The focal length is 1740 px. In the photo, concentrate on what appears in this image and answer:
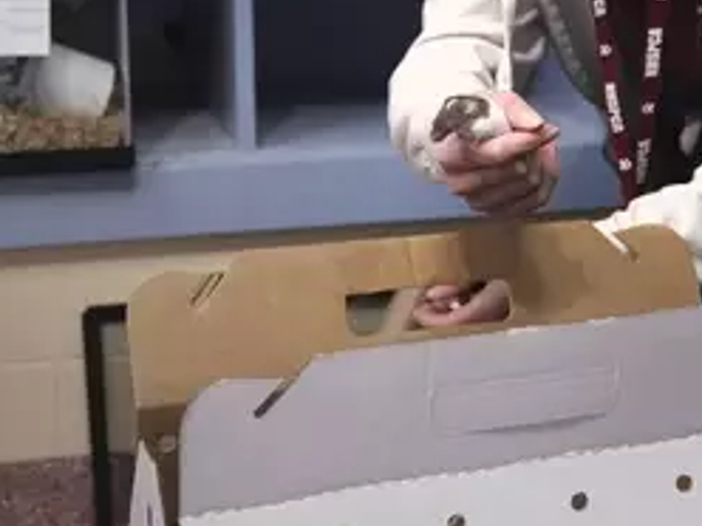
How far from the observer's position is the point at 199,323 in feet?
3.10

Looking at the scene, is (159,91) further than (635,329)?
Yes

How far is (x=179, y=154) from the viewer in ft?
5.38

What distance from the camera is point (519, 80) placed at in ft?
4.89

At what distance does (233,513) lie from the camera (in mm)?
843

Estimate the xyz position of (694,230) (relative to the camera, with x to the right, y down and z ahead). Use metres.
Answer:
(0.23, -0.02, 1.18)

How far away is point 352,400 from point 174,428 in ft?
0.42

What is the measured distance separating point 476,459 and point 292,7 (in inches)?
41.1

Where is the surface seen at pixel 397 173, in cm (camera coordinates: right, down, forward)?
(4, -9, 166)

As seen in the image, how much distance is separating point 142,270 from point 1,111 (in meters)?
0.21

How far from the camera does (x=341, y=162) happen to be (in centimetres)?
164

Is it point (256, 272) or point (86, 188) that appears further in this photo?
point (86, 188)

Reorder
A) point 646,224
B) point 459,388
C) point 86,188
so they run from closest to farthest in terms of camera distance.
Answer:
1. point 459,388
2. point 646,224
3. point 86,188

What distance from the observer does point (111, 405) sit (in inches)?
65.6

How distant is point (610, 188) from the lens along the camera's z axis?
170 centimetres

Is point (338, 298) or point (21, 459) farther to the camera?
point (21, 459)

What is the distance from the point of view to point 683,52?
1.41 m

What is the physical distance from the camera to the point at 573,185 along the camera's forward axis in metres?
1.69

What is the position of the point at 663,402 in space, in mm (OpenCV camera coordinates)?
(163, 73, 918)

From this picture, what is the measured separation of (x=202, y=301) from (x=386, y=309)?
301 millimetres

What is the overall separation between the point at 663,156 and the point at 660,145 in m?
0.01

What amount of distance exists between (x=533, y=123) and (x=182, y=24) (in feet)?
2.81

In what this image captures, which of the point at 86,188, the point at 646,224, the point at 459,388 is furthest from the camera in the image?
the point at 86,188
